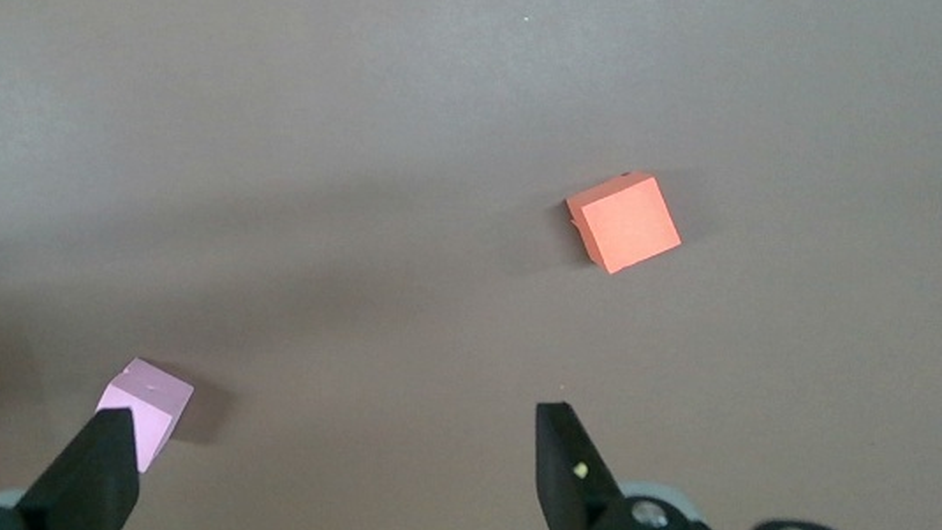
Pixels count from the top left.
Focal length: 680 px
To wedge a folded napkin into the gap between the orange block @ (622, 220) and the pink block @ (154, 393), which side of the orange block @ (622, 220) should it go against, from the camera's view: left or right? left
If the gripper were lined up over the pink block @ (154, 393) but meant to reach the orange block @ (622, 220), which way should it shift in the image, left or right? right
